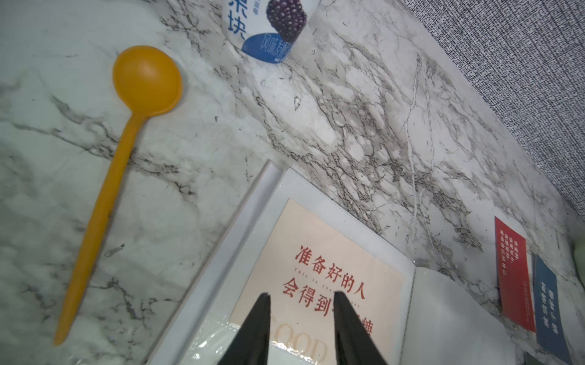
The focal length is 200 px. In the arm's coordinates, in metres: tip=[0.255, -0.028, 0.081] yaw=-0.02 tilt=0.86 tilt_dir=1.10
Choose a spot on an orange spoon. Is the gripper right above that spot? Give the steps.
Orange spoon: pixel (124, 157)
Spot straight below the gripper: (299, 301)
Offset right in the image ≈ -0.092 m
Offset up in the image ≈ 0.074 m
Image right, in the arm's axes = (cos(yaw), sin(yaw)) = (cos(-0.02), sin(-0.02)) = (1.000, -0.020)
Image up, in the arm's axes = (-sin(yaw), cos(yaw)) = (0.020, 1.000)
Move = offset right × image right + offset up × image up = -0.092 × (1.000, -0.020) + 0.074 × (0.020, 1.000) = (-0.091, 0.076) m
Target = tip + move = (0.255, -0.028) + (-0.091, 0.076) = (0.164, 0.048) m
Distance to move = √((-0.091)² + 0.076²) = 0.119 m
Lined up (within 0.02 m)? 0.119 ≥ 0.02, so no
